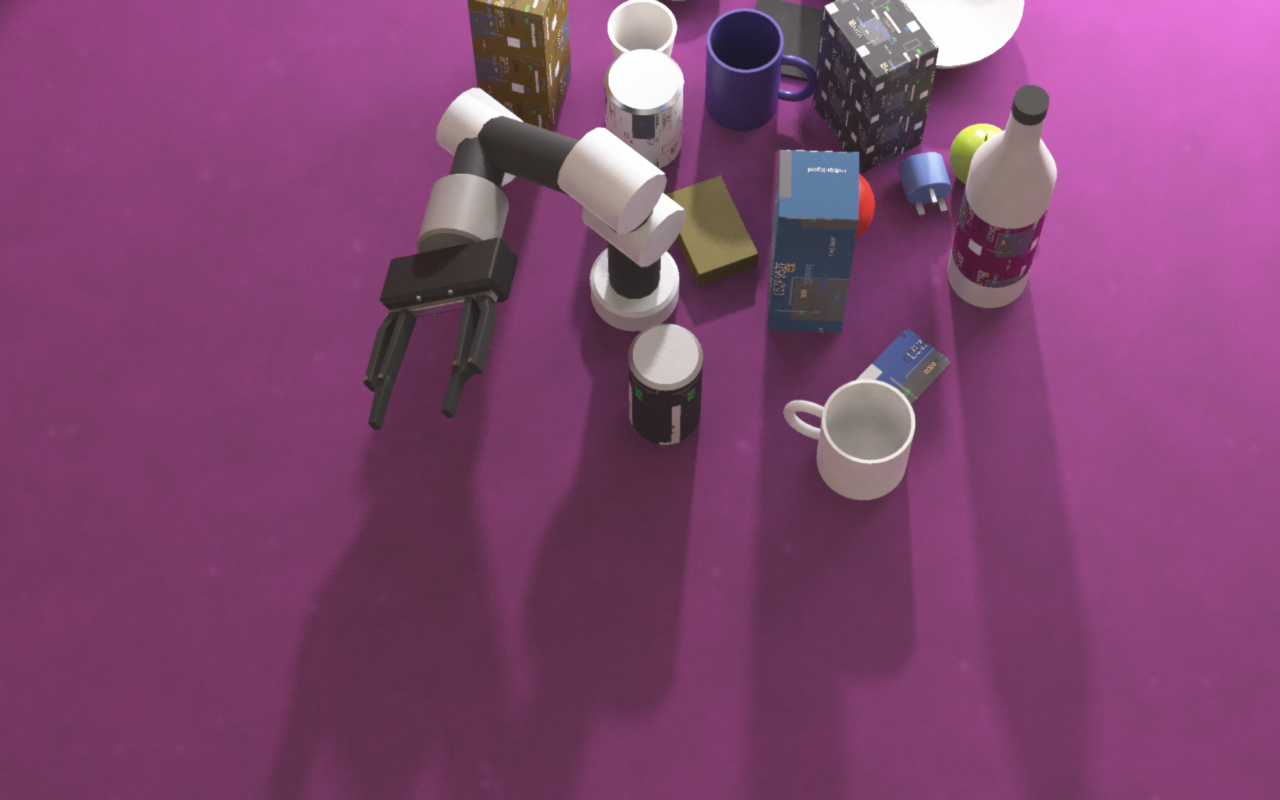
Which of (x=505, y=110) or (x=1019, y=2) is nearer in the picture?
(x=505, y=110)

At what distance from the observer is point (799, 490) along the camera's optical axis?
2218 millimetres

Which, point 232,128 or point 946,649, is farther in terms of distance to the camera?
point 232,128

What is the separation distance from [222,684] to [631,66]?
685 millimetres

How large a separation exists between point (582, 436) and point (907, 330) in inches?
12.74

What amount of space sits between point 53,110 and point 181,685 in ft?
2.042

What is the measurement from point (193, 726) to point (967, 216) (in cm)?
82.2

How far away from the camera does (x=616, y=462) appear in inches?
87.86

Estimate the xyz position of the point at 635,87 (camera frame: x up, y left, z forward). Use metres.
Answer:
(0.293, 0.004, 2.279)

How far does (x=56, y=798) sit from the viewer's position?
2.095 m

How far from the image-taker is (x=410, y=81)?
2414 mm

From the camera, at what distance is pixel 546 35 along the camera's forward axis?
224.7 centimetres

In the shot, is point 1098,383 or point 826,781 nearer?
point 826,781

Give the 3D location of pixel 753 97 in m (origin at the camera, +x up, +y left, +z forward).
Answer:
(0.290, -0.109, 2.334)

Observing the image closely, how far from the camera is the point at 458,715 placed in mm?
2126

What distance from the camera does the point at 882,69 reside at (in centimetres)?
221.9

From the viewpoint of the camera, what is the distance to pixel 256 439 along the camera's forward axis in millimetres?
2243

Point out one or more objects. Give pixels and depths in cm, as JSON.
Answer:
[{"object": "box", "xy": [713, 232], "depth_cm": 230.9}]
